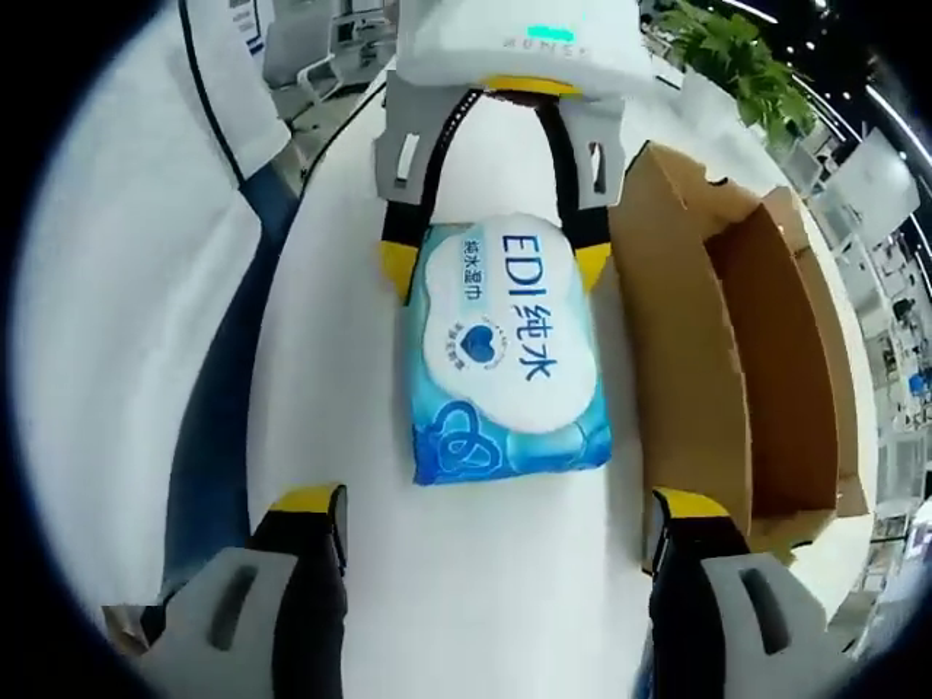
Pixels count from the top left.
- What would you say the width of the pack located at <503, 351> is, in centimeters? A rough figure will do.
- 8 cm.
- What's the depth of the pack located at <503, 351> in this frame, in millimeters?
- 124 mm.
